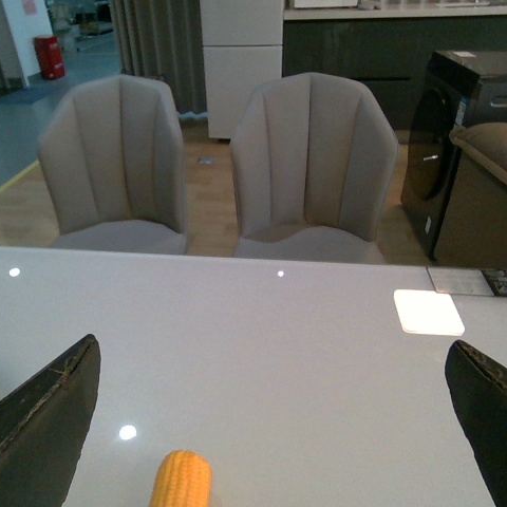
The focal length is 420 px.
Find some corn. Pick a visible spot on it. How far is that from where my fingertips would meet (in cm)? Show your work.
Where the fingertips would meet: at (270, 353), depth ≈ 10.0 cm
Corn: at (182, 481), depth ≈ 36.6 cm
Ahead = object depth - fingertip depth = 36.6 - 10.0 = 26.6 cm
Right of the fingertips ≈ -5.7 cm
Down from the fingertips ≈ 17.3 cm
Total distance = √(ahead² + right² + down²) = √(26.6² + (-5.7)² + 17.3²) = 32.2 cm
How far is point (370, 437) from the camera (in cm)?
46.4
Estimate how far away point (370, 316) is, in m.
0.64
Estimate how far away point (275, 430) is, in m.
0.47
